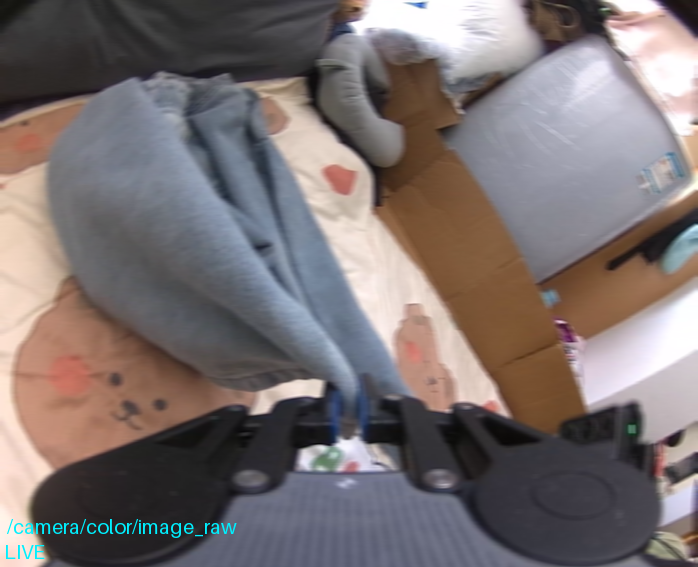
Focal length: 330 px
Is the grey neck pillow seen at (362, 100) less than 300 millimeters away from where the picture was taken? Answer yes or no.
No.
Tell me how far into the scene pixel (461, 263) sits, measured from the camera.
About 720 millimeters.
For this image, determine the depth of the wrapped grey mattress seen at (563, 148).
About 549 millimeters.
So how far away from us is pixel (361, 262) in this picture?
About 546 millimeters.
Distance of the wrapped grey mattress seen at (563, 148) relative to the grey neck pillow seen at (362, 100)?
About 461 millimeters.
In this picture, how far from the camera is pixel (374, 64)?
About 579 millimeters.
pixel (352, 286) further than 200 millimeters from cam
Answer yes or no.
Yes.
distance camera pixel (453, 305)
About 745 millimeters.
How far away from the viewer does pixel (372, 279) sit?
About 549 millimeters.
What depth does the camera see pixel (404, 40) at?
About 540 millimeters.
